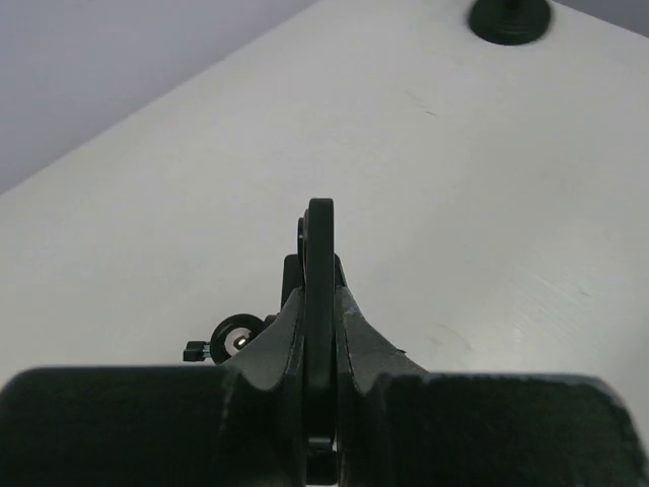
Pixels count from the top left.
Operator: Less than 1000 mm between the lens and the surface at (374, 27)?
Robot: yep
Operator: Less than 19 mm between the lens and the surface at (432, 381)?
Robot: nope
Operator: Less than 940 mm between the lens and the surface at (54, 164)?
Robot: yep
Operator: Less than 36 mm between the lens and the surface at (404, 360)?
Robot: nope
